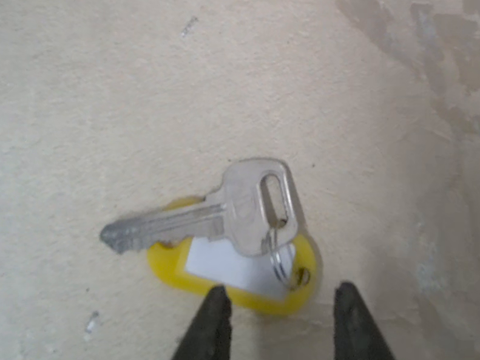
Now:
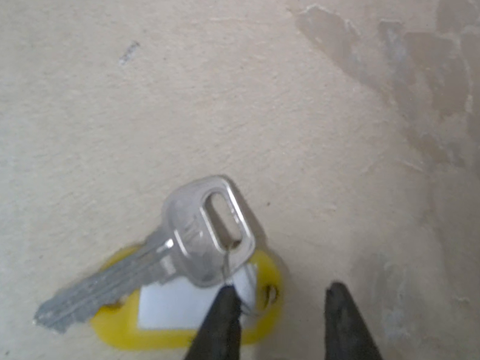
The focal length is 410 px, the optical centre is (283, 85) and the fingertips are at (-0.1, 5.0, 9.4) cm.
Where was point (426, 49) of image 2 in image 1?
[453, 29]
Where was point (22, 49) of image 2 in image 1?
[96, 21]
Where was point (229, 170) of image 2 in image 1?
[278, 134]
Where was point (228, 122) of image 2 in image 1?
[277, 91]
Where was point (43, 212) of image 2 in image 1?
[117, 166]
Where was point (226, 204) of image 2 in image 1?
[279, 188]
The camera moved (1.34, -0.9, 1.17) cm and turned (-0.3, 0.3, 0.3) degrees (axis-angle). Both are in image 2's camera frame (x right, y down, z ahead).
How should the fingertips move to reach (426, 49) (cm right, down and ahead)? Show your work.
In image 1: (453, 29)
Lens distortion: small
Corrected for the turn = (453, 29) rotated by (0.3, -0.3, -0.3) degrees = (450, 26)
Parallax in x = 450 - 426 = 24 px
Pixels from centre = 450 - 283 = 167 px
Depth = (focal length * move right - pixels from centre * move ahead) / parallax = (410 * 1.34 - 167 * 1.17) / 24 = (549.4 - 195.39) / 24 = 354.01 / 24 = 14.8 cm
Right of the camera = (x - centre x) * depth / focal length = (426 - 283) * 14.8 / 410 = 5.2 cm
Down from the camera = (y - centre y) * depth / focal length = (49 - 85) * 14.8 / 410 = -1.3 cm
From the fingertips = (right, down, depth) - fingertips = (5.2, -1.3, 14.8) - (-0.1, 5.0, 9.4) = (5.3, -6.3, 5.4) cm
Between the fingers? no
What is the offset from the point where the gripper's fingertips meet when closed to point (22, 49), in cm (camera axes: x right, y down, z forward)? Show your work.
In image 1: (96, 21)
Lens distortion: small
Corrected for the turn = (96, 21) rotated by (0.3, -0.3, -0.3) degrees = (93, 20)
Parallax in x = 93 - 22 = 71 px
Pixels from centre = 93 - 283 = -190 px
Depth = (focal length * move right - pixels from centre * move ahead) / parallax = (410 * 1.34 - (-190) * 1.17) / 71 = (549.4 - (-222.3)) / 71 = 771.7 / 71 = 10.9 cm
Right of the camera = (x - centre x) * depth / focal length = (22 - 283) * 10.9 / 410 = -6.9 cm
Down from the camera = (y - centre y) * depth / focal length = (49 - 85) * 10.9 / 410 = -1.0 cm
From the fingertips = (right, down, depth) - fingertips = (-6.9, -1.0, 10.9) - (-0.1, 5.0, 9.4) = (-6.8, -6.0, 1.5) cm
Between the fingers? no
